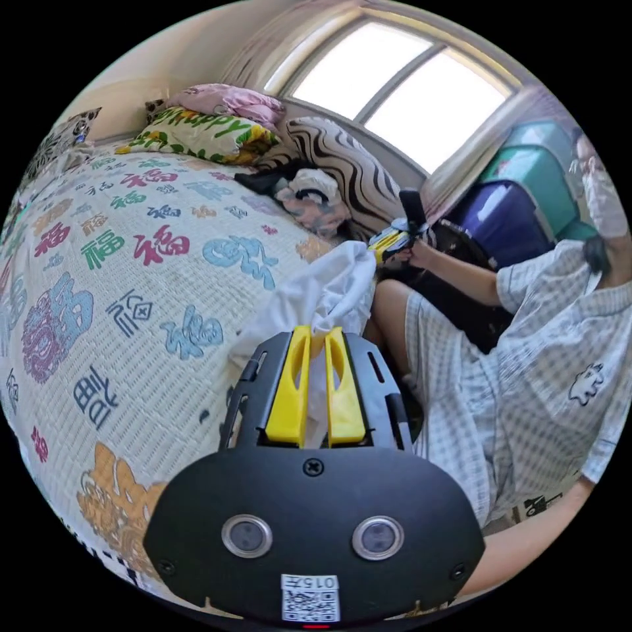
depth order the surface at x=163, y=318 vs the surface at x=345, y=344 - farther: The surface at x=163, y=318.
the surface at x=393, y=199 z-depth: 59.0 centimetres.
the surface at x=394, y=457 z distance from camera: 4.6 centimetres.
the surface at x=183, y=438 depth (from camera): 14.6 centimetres.
